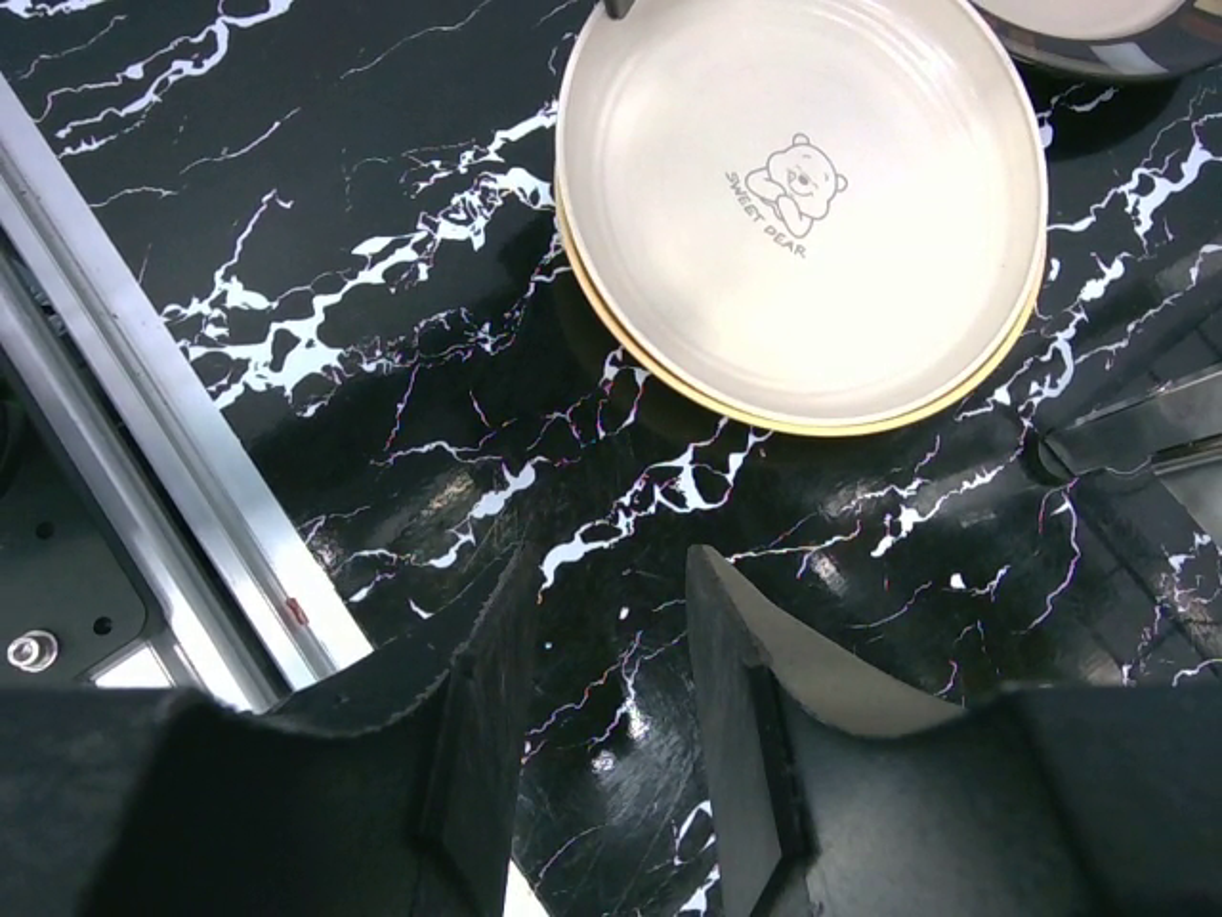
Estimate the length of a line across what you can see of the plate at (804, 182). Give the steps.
Real size ≈ 18.6 cm
Opposite edges: (568, 216), (1045, 216)
Apparent size = 1045 − 568 = 477 px
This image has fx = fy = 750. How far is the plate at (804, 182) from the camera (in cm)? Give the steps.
Distance = focal length × real size ÷ apparent size = 750 × 18.6 ÷ 477 = 29.2 cm
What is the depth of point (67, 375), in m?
0.280
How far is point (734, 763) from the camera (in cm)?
9.3
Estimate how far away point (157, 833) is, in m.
0.035
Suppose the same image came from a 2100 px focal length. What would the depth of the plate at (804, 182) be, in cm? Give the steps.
Distance = focal length × real size ÷ apparent size = 2100 × 18.6 ÷ 477 = 81.9 cm
